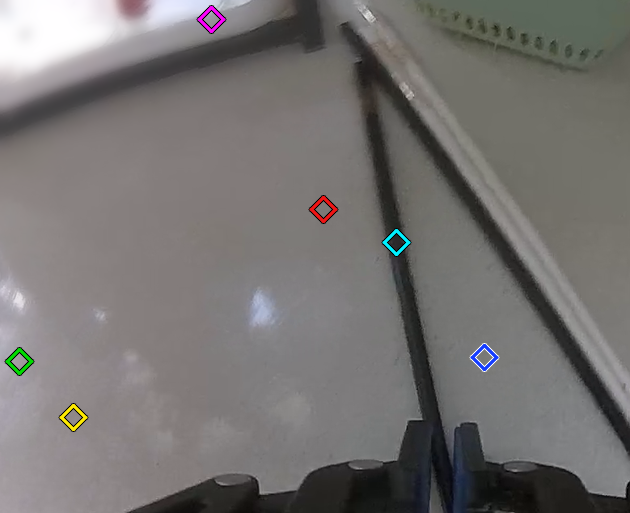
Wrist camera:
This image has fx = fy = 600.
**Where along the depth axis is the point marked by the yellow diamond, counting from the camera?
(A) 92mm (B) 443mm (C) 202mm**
C

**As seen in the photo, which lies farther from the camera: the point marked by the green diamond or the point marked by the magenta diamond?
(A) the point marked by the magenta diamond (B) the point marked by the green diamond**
A

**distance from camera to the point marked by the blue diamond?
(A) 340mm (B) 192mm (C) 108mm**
B

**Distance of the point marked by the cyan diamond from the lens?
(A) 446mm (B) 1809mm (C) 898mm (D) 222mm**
D

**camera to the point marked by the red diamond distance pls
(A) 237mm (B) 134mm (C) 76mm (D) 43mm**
A

